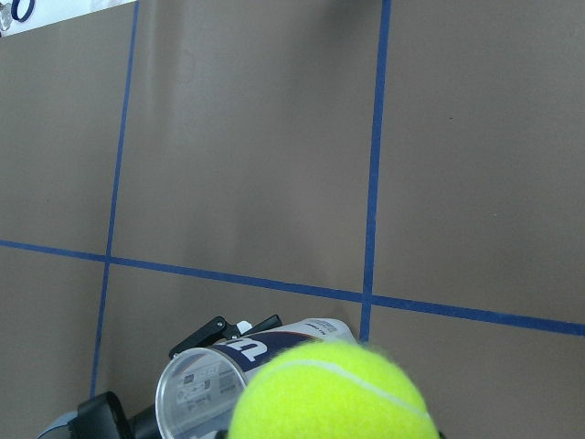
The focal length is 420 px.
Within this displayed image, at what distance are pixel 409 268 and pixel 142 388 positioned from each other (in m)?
0.399

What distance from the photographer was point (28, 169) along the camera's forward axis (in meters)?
0.748

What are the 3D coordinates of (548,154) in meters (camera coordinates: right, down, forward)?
(0.227, -0.057, 0.373)

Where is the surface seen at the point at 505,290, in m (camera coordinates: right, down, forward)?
(0.192, 0.065, 0.379)

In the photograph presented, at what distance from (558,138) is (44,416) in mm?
792

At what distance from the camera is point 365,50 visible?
18.31 inches

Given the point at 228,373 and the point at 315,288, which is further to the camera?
the point at 315,288

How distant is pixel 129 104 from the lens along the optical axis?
63.9 cm

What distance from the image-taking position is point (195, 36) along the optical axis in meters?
0.589

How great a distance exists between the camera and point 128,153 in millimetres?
630

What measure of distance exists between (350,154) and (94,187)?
423mm

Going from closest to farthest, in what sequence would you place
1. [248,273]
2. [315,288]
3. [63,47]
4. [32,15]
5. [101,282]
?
[315,288]
[248,273]
[101,282]
[63,47]
[32,15]

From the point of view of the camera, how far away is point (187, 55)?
592mm

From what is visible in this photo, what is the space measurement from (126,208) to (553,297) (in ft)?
1.777

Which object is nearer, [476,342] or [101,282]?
[476,342]

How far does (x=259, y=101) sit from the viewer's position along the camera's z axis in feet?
1.728

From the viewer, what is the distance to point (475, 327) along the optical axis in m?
0.387

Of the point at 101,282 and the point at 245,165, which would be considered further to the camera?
the point at 101,282

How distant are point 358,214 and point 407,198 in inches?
2.11

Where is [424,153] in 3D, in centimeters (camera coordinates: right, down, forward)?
(13.3, -6.5, 42.5)

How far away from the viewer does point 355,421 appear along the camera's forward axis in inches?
4.44

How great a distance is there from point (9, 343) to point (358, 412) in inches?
31.95

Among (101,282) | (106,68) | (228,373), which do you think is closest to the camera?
(228,373)
